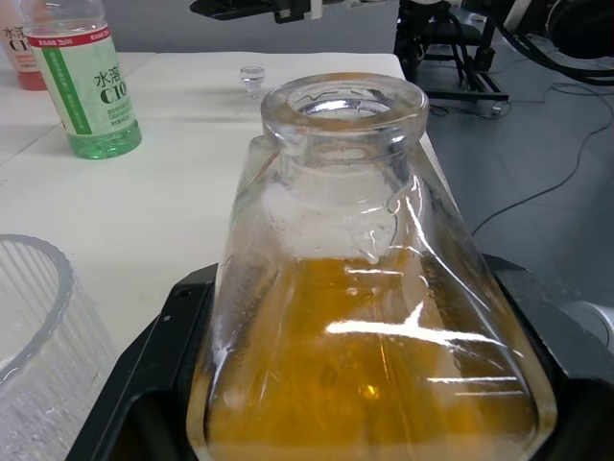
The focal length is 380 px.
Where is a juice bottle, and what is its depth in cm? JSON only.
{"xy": [91, 82], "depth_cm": 31.2}
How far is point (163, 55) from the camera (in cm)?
60.2
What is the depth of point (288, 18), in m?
0.347
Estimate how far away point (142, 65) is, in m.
0.566
